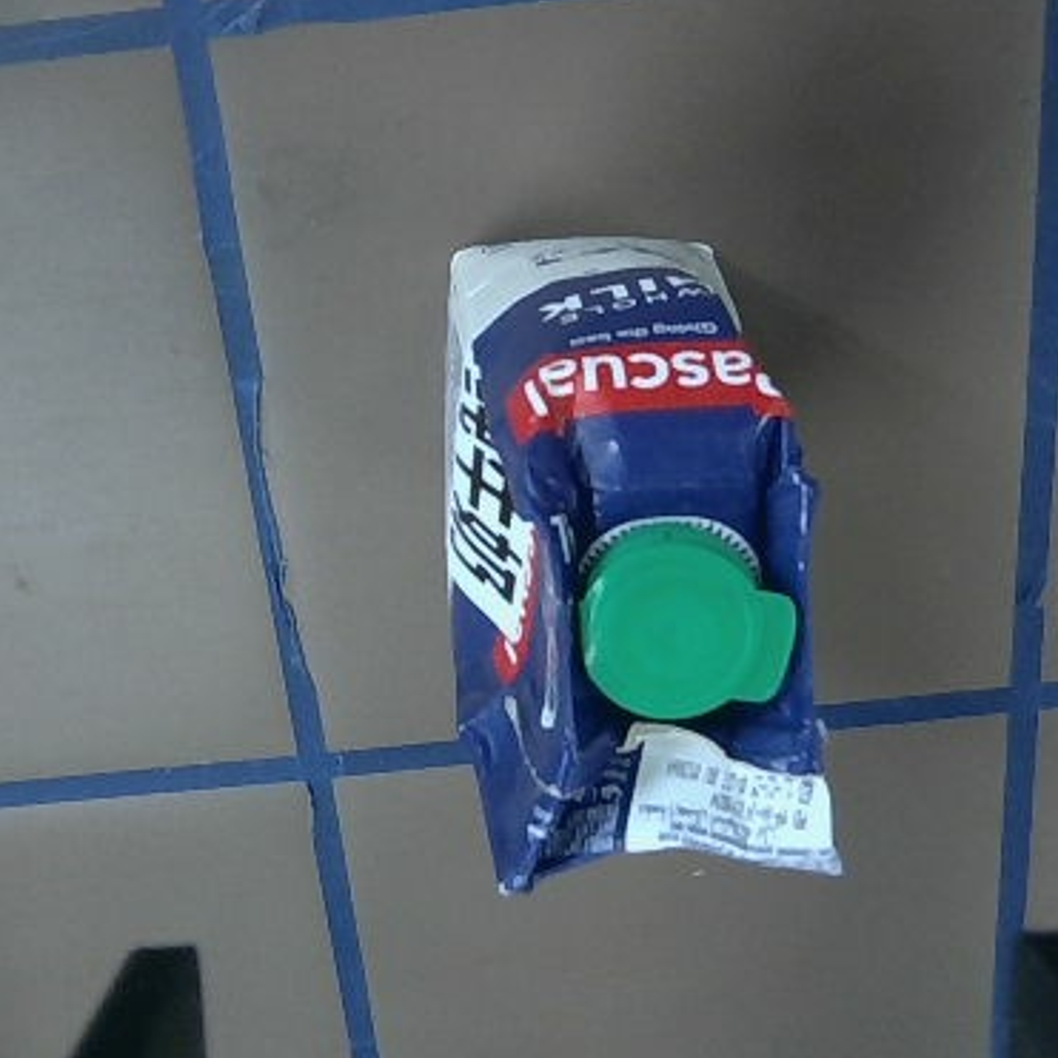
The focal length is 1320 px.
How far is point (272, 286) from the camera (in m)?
0.386
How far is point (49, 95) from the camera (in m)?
0.365
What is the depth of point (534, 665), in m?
0.240
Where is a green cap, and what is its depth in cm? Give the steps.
Pixel: (685, 634)
Opposite edges: (580, 621), (797, 621)
Size in the image = 797 - 580 = 217 px
Physical size ≈ 3.5 cm
Depth = focal length * physical size / size in the image = 1320 * 3.5 / 217 = 21.3 cm
